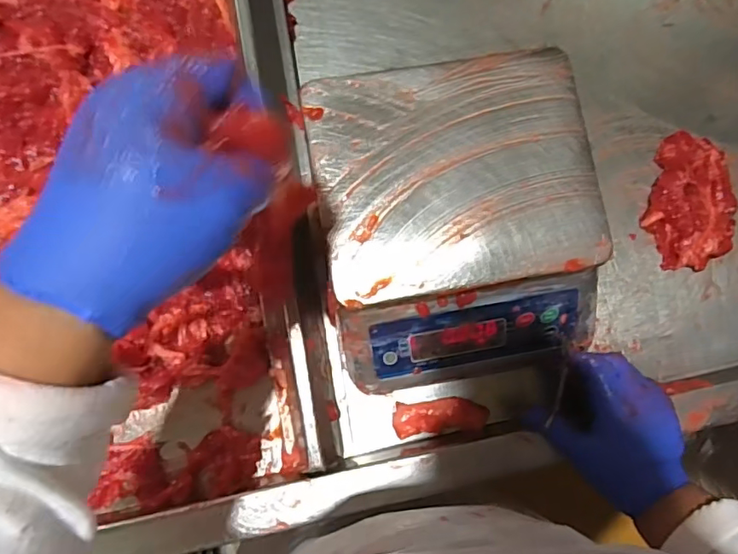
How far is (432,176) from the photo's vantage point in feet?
1.361

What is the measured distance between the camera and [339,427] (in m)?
0.500

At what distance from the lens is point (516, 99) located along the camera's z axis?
42.3 cm

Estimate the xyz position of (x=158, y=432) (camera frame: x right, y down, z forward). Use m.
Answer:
(-0.193, 0.145, 0.502)

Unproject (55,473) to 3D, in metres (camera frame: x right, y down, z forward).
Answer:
(-0.125, 0.079, 0.221)

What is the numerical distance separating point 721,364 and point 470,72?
0.386 metres

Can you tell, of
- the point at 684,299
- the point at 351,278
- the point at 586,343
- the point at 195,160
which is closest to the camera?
the point at 195,160

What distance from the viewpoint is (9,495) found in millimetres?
205

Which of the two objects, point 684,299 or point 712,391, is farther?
point 684,299

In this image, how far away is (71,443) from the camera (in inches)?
8.64

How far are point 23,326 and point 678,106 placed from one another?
0.609 metres

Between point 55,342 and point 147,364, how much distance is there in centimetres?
30.3

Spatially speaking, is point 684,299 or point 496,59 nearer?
point 496,59

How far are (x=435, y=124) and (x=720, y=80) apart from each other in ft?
1.183

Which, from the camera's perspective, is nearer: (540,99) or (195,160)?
(195,160)

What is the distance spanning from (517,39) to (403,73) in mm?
215

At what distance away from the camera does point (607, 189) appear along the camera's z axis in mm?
529

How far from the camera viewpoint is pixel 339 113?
423 mm

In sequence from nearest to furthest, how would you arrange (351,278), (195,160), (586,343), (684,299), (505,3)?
(195,160) < (351,278) < (586,343) < (684,299) < (505,3)

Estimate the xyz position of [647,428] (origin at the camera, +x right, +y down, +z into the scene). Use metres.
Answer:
(0.232, 0.125, 0.411)

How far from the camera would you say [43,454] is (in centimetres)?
21.1

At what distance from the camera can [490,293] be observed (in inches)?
16.89

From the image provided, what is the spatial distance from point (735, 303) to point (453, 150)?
346mm
